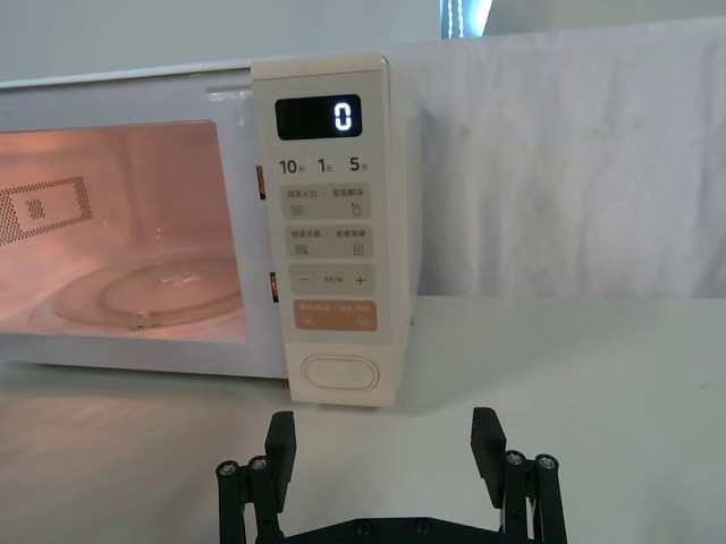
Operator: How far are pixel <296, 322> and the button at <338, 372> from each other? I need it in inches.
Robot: 1.9 inches
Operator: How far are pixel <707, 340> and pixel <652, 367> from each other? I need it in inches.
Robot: 3.5 inches
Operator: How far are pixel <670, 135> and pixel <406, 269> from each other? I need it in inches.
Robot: 16.3 inches
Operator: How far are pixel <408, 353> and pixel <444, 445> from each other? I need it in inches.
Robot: 5.0 inches
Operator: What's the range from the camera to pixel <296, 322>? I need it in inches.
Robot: 12.4 inches
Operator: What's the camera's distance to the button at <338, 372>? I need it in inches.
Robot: 12.8 inches
